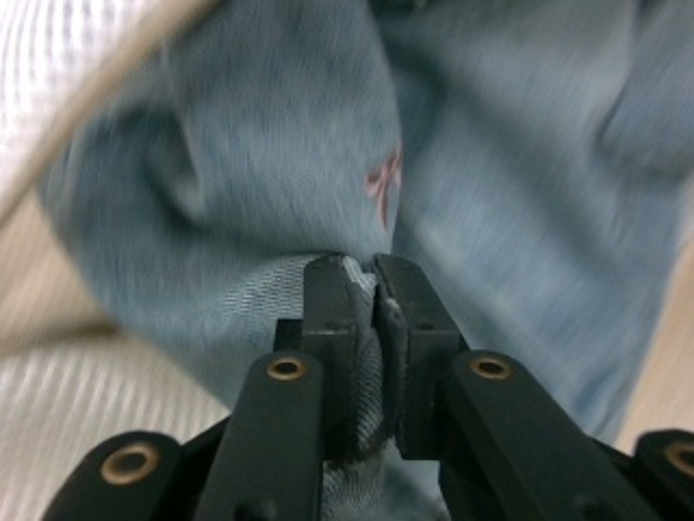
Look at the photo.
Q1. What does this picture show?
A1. A black two-jawed gripper pinches a fold of blue denim fabric that has a small pink bow-shaped mark, with white ribbed material and a light tan surface around it.

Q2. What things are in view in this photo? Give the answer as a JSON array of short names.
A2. ["black gripper", "blue denim fabric", "small pink bow-shaped mark", "white ribbed material", "tan strip or edge", "light tan surface"]

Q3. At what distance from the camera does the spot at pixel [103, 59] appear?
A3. 7.5 centimeters.

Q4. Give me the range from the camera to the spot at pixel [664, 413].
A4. 13.1 centimeters.

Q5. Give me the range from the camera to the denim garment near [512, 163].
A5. 12.3 centimeters.

